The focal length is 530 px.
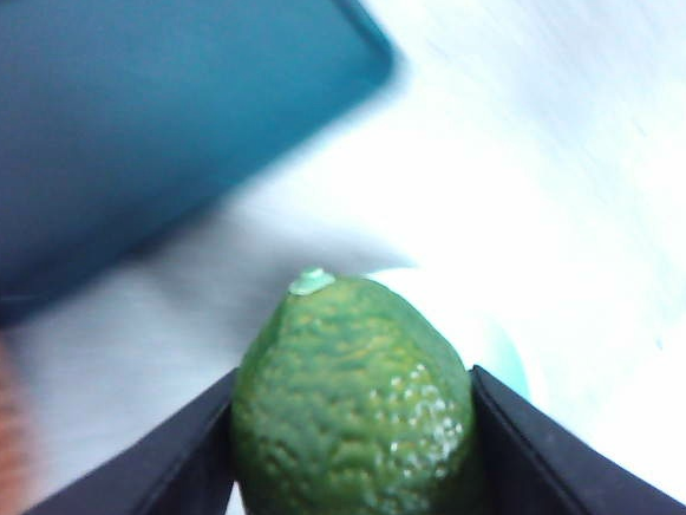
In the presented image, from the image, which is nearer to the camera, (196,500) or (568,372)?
(196,500)

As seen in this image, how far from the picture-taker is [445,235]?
12.72 inches

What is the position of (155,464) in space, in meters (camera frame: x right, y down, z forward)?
(-0.028, 0.032, 0.083)

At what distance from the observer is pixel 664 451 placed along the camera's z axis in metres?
0.33

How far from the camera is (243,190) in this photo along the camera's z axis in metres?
0.29

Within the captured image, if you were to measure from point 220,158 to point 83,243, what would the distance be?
8.1 centimetres

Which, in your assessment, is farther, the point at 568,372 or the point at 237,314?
the point at 568,372

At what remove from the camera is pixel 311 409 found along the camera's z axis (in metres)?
0.10

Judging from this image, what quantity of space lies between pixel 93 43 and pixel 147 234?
10.9 centimetres

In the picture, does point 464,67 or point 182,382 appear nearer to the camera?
point 182,382

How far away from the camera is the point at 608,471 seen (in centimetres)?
7.7

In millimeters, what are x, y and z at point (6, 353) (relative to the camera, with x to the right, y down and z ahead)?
(-148, 42, 243)

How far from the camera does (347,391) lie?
100 millimetres

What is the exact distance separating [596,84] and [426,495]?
0.38m

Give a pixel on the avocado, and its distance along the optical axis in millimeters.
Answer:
(352,410), 98 millimeters

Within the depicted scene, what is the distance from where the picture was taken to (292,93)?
1.035 feet

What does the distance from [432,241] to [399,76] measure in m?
0.11

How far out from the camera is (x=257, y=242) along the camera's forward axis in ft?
0.95
